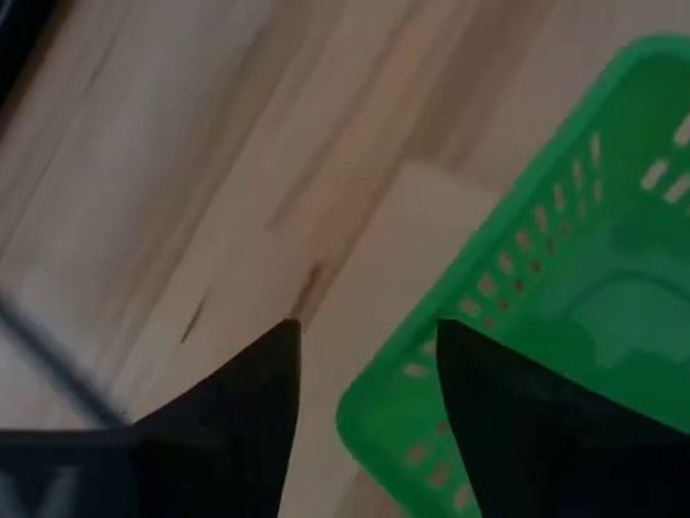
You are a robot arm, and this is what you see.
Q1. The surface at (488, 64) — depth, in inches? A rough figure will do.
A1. 7 in

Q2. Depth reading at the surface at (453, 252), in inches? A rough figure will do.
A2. 7 in

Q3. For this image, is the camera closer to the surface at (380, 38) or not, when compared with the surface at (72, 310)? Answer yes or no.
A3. yes

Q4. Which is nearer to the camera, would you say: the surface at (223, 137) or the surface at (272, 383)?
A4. the surface at (272, 383)

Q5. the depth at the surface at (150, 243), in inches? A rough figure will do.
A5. 9 in

